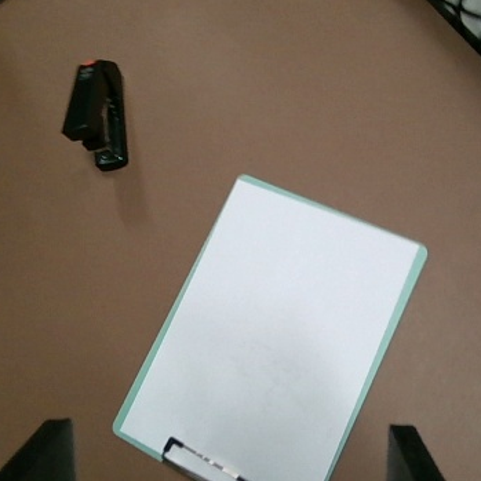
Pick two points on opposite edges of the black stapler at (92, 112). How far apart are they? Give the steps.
Real size ≈ 12.1 cm
Opposite edges: (89, 63), (97, 167)
Size in the image = sqrt((97 - 89)^2 + (167 - 63)^2) = 104 px
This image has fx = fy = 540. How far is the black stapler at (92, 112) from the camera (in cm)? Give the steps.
Depth = focal length * real size / size in the image = 540 * 12.1 / 104 = 62.8 cm
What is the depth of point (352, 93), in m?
0.60
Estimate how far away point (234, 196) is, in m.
0.60
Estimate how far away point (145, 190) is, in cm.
62.3
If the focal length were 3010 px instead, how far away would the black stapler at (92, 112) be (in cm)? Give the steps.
Depth = focal length * real size / size in the image = 3010 * 12.1 / 104 = 350.2 cm
